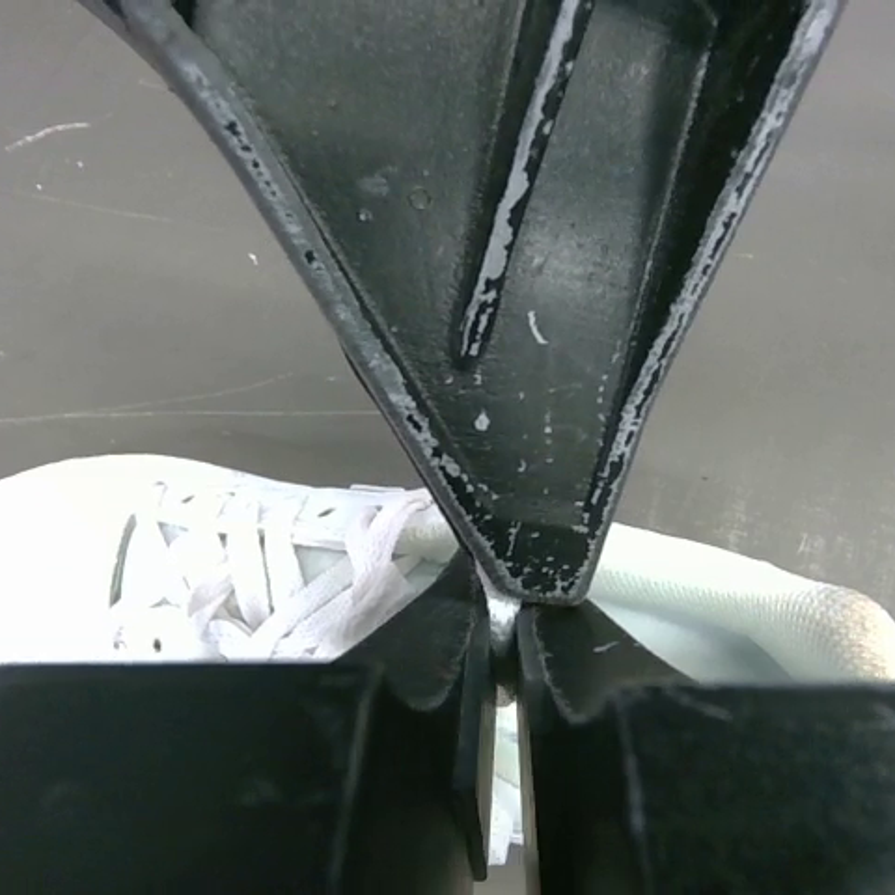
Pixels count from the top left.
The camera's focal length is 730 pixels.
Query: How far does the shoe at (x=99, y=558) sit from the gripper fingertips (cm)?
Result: 12.6
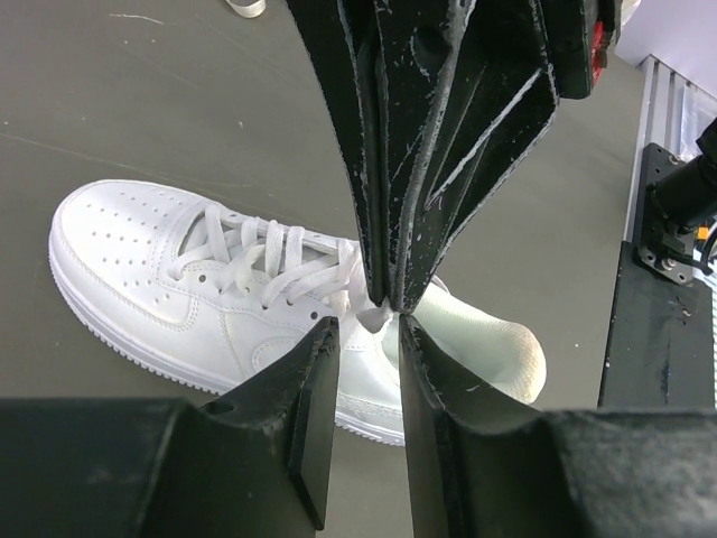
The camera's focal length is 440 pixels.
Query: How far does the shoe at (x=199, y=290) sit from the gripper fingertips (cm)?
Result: 11.6
